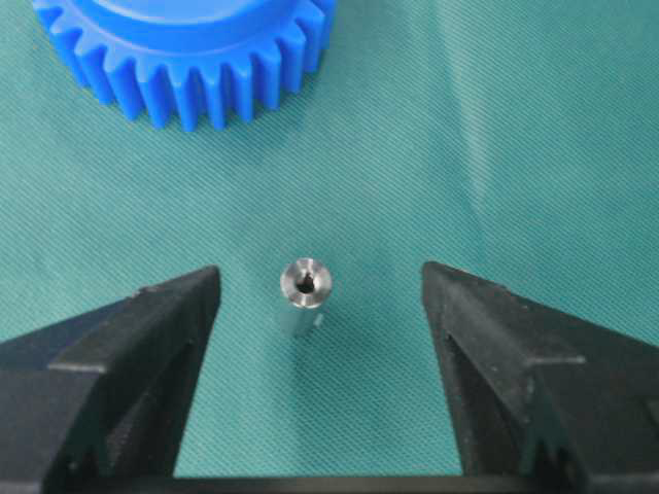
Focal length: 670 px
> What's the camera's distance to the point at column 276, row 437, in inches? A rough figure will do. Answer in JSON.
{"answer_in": 7}
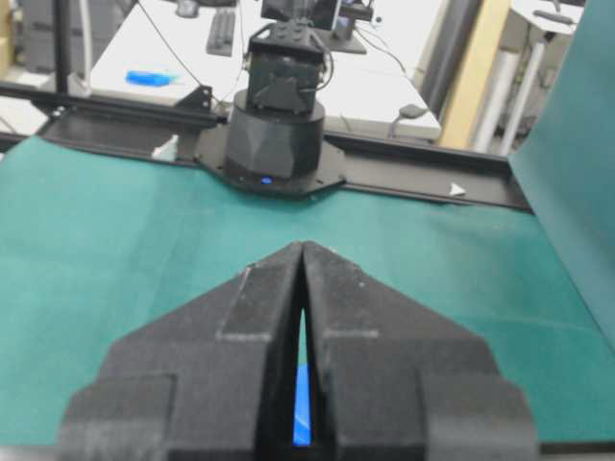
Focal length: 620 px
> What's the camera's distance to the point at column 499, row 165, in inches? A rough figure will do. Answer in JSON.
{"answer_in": 35}
